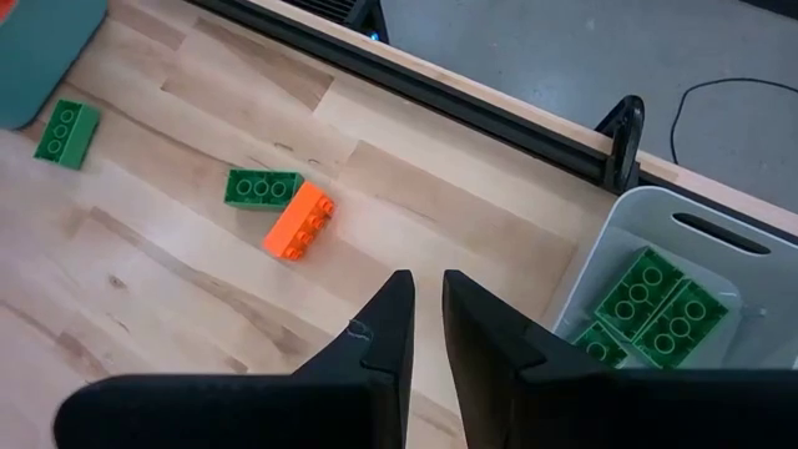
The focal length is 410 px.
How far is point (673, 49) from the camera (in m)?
1.204
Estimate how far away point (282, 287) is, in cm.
35.1
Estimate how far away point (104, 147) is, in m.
0.405
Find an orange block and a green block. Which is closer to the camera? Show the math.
Orange block: at (306, 216), depth ≈ 32.8 cm
Green block: at (62, 149), depth ≈ 38.6 cm
Comparison: 32.8 < 38.6
Closer: orange block
